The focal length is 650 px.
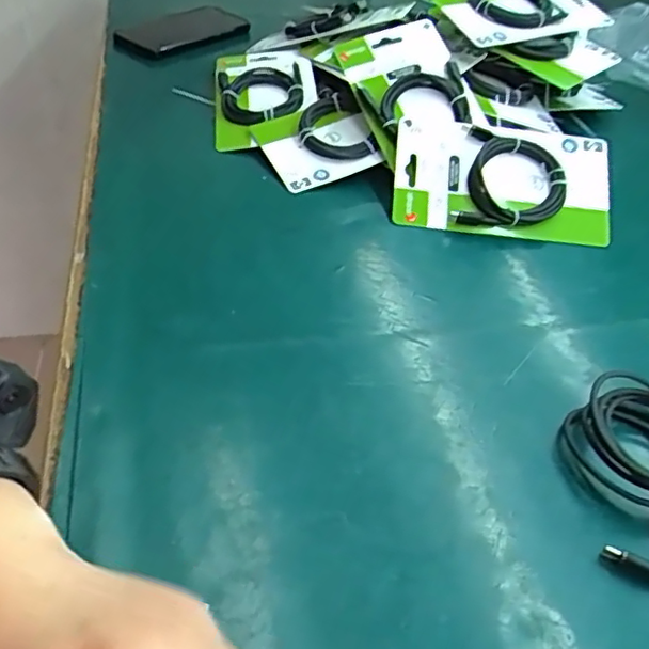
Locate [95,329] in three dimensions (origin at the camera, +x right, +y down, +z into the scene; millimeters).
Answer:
(-145, 3, 413)

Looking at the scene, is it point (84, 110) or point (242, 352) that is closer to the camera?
point (242, 352)

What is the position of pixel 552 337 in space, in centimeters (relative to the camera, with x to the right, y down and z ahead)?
(15.3, 0.9, 43.6)

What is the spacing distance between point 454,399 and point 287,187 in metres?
0.256

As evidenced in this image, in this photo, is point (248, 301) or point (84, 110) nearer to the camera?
point (248, 301)

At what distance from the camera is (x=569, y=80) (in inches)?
25.72

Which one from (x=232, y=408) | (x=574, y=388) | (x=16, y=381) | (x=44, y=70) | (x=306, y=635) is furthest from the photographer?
(x=44, y=70)

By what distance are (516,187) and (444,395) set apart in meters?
0.237

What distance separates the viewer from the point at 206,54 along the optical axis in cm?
74.0

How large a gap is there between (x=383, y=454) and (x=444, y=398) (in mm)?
59

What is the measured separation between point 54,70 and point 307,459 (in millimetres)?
954

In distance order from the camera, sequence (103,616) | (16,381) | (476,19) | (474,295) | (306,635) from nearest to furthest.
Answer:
(103,616) → (16,381) → (306,635) → (474,295) → (476,19)

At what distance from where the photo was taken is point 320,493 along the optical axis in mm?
338

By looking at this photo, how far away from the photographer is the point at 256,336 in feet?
1.360

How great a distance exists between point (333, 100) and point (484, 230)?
7.82 inches

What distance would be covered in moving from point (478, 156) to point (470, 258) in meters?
0.098

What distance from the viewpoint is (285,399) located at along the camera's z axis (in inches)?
14.93

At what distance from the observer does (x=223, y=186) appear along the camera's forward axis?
57.0cm

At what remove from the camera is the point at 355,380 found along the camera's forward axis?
0.399 meters

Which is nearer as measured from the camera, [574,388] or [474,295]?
[574,388]

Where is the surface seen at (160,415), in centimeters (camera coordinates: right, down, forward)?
(-9.1, 5.1, 36.2)

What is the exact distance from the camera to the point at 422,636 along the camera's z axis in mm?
291

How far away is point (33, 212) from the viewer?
3.746 feet
